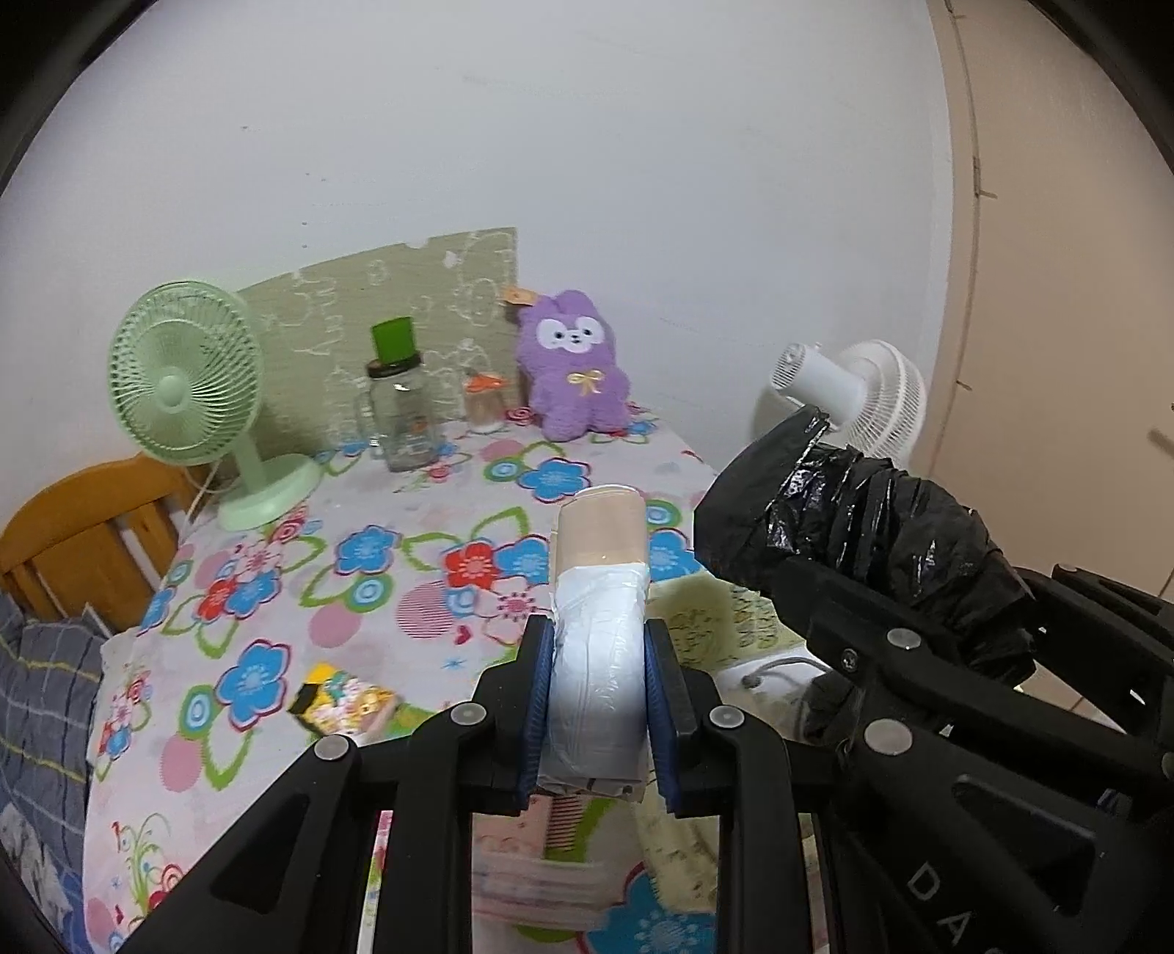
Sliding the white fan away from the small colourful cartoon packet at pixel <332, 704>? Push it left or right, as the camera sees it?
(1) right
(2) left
1

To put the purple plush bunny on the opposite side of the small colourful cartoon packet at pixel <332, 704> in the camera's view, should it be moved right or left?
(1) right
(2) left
2

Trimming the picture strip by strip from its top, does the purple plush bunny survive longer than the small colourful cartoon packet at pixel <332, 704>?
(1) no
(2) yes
1

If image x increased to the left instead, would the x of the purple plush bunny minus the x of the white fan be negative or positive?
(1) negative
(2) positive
2

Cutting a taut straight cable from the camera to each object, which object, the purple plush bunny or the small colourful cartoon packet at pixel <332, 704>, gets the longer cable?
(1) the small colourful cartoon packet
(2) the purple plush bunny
2

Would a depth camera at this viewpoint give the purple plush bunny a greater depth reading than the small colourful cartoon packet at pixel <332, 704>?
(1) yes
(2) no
1

